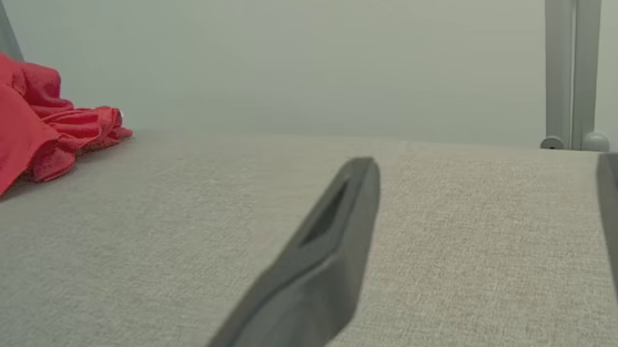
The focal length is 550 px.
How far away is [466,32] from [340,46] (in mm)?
201

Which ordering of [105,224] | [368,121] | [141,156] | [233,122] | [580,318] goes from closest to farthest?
1. [580,318]
2. [105,224]
3. [141,156]
4. [368,121]
5. [233,122]

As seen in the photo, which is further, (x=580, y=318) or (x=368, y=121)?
(x=368, y=121)

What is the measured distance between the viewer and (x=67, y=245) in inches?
18.06

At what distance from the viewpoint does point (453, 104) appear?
0.80m

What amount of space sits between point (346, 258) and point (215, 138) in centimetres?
53.8

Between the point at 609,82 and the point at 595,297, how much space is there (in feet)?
1.67

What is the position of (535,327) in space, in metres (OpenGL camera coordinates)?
(0.117, -0.083, -0.276)

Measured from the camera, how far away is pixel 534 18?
0.68 m

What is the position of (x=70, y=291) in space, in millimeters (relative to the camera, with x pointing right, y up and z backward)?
(-144, -73, -405)

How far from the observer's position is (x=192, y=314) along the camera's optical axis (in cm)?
35.5

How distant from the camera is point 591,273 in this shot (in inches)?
11.74

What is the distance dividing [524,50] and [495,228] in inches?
17.44

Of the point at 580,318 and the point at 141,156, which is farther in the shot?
the point at 141,156

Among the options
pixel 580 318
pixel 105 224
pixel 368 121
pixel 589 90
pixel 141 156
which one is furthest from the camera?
pixel 368 121

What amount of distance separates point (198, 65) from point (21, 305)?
0.64 meters

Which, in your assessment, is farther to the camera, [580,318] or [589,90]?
[589,90]

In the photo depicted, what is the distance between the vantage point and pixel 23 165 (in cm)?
55.9

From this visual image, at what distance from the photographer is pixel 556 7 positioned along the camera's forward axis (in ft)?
2.17

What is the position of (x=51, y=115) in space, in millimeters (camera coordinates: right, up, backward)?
(-241, 58, -614)

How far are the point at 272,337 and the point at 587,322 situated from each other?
9.83 inches

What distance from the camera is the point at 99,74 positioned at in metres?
1.11

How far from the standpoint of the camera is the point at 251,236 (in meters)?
0.41
